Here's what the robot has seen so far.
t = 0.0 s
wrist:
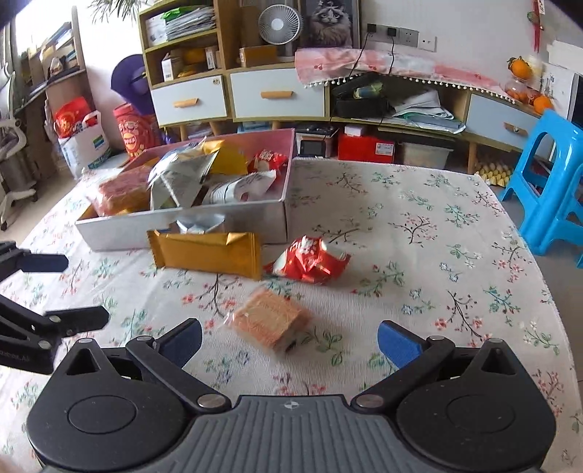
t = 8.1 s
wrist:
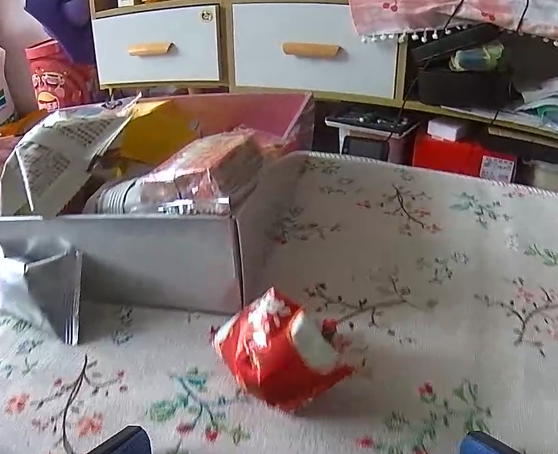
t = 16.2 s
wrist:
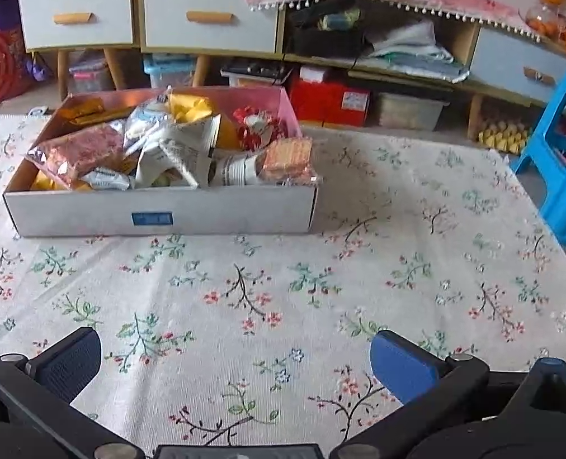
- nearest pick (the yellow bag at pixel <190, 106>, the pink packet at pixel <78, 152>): the pink packet
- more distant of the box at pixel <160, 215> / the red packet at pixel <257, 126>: the red packet
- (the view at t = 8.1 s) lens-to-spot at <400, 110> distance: 98 centimeters
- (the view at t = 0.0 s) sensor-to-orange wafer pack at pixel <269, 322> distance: 17 centimeters
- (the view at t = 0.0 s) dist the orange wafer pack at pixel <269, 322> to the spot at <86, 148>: 174 centimeters
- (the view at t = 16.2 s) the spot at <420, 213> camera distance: 38 centimeters
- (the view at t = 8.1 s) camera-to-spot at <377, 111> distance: 102 centimeters
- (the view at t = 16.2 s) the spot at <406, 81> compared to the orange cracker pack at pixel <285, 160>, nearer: the orange cracker pack at pixel <285, 160>
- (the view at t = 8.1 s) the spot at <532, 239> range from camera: 25 centimeters
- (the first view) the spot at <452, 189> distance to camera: 32 centimeters
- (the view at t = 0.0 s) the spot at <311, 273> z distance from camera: 19 centimeters
